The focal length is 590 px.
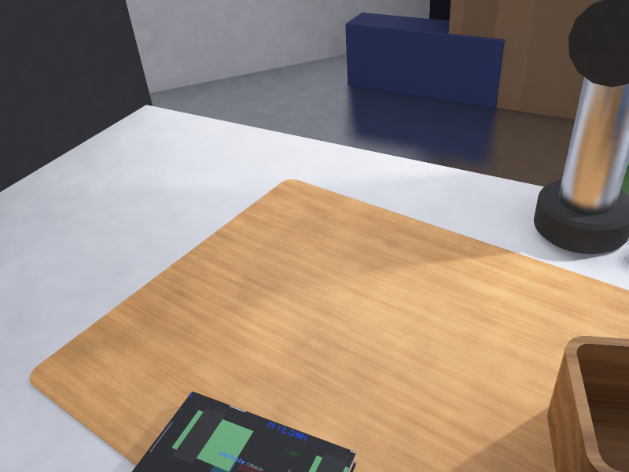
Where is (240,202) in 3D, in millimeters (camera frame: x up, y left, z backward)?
(38, 84, -673)

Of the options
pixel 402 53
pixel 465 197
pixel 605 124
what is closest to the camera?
pixel 605 124

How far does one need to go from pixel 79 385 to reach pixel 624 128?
1.638ft

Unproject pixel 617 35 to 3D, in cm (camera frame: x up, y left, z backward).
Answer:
(15.2, -23.0, -44.5)

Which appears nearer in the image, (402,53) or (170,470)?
(170,470)

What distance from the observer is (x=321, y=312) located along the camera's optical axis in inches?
20.53

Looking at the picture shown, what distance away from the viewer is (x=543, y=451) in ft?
1.314

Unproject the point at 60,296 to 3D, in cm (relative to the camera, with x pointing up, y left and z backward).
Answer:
(-5.9, 24.4, -56.5)

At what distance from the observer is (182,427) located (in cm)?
42.1

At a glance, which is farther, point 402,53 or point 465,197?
point 402,53

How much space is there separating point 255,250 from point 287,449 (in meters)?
0.241

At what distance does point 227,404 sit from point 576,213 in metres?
0.364

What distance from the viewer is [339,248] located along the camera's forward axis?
591 mm

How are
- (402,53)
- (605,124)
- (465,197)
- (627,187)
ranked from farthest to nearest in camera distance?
(402,53), (627,187), (465,197), (605,124)

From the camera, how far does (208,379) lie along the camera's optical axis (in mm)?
471

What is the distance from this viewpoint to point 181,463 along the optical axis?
1.306 ft

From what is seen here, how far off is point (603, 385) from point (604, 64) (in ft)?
0.808

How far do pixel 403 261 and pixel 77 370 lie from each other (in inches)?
12.09

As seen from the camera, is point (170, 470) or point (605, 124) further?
point (605, 124)

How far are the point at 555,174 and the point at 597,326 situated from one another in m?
1.645

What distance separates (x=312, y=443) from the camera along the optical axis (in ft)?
1.324

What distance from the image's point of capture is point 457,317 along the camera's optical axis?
50.5cm

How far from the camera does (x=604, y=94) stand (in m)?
0.485
